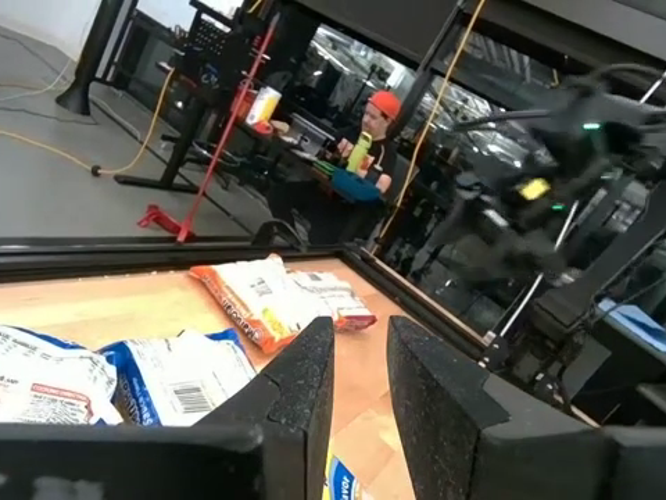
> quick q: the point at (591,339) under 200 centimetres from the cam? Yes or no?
yes
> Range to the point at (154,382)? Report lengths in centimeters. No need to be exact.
approximately 27 centimetres
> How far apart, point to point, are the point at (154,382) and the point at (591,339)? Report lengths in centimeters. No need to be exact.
approximately 111 centimetres
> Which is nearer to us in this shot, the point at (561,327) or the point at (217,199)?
the point at (561,327)
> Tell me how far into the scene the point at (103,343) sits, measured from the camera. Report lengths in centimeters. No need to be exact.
approximately 32 centimetres
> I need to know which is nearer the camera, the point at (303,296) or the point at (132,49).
the point at (303,296)
